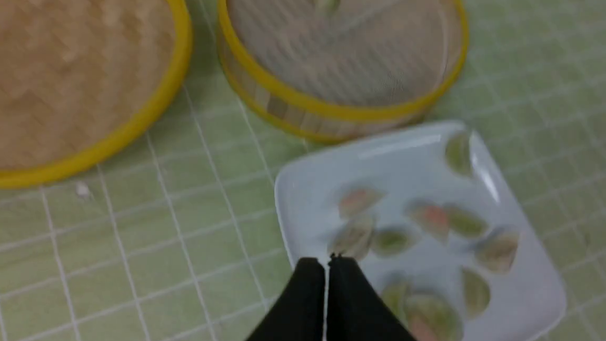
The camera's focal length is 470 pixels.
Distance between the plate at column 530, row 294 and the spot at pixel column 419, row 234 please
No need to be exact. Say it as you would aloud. one hundred eighteen millimetres
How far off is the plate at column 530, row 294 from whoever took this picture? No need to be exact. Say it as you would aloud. four hundred forty-two millimetres
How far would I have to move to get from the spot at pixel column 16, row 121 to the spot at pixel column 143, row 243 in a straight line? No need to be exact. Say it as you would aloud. one hundred forty-five millimetres
